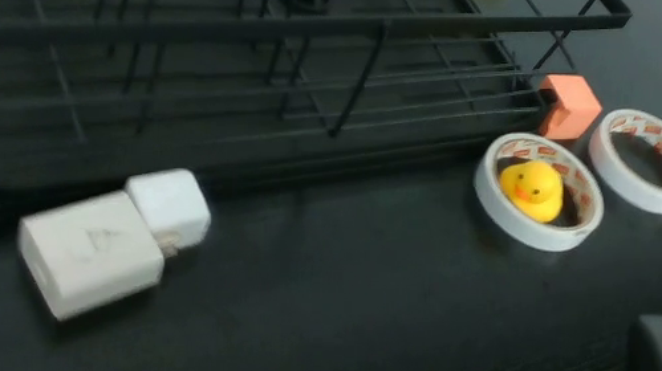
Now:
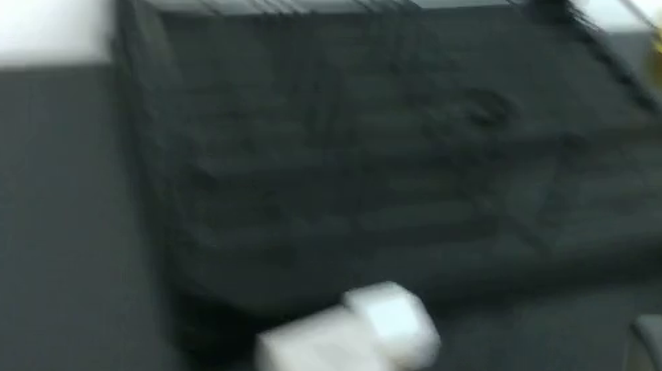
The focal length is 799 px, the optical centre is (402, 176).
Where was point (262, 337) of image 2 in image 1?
[25, 220]
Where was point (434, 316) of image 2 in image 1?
[218, 203]
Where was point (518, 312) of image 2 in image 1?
[311, 202]
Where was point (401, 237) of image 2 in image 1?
[192, 120]
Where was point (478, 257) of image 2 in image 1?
[275, 146]
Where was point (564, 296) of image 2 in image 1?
[360, 188]
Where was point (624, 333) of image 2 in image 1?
[415, 226]
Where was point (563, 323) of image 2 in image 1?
[356, 216]
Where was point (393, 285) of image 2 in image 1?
[181, 171]
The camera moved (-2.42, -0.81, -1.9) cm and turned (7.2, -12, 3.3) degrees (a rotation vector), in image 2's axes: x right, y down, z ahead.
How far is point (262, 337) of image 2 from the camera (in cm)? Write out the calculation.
Match in image 1: (25, 220)
Lens distortion: small
With the camera's turn undone = (25, 220) rotated by (-7.2, 12, -3.3) degrees = (215, 331)
Parallax in x = 215 - 262 = -47 px
Pixels from centre = 215 - 402 = -187 px
Depth = (focal length · move right - pixels from centre · move ahead) / parallax = (799 · (-2.42) - (-187) · (-1.9)) / (-47) = (-1933.58 - 355.3) / (-47) = -2288.88 / (-47) = 48.7 cm
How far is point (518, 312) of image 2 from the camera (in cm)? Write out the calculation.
Match in image 1: (311, 202)
Lens distortion: small
With the camera's turn undone = (311, 202) rotated by (-7.2, 12, -3.3) degrees = (484, 304)
Parallax in x = 484 - 518 = -34 px
Pixels from centre = 484 - 402 = 82 px
Depth = (focal length · move right - pixels from centre · move ahead) / parallax = (799 · (-2.42) - 82 · (-1.9)) / (-34) = (-1933.58 - (-155.8)) / (-34) = -1777.78 / (-34) = 52.3 cm
